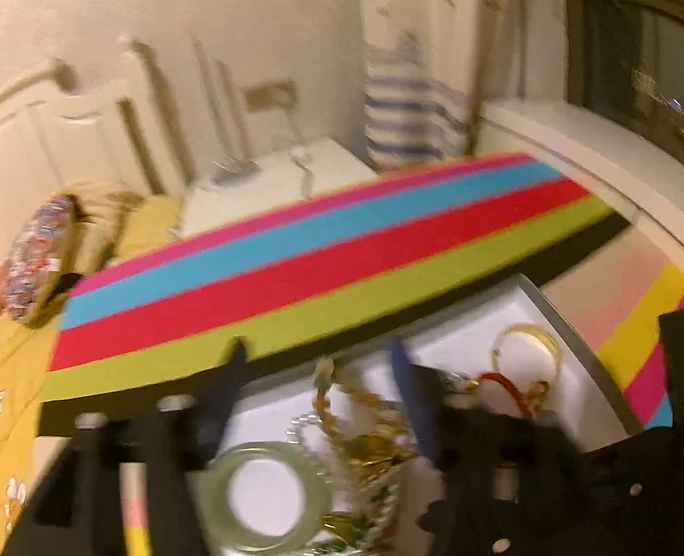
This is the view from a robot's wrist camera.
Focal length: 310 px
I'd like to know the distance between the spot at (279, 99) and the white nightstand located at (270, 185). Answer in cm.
34.3 cm
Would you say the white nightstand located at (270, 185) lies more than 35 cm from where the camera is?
yes
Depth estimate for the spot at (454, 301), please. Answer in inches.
9.9 in
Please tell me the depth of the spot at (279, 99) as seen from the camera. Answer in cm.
86.3 cm
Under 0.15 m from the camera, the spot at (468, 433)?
yes
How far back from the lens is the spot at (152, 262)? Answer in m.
0.346 m
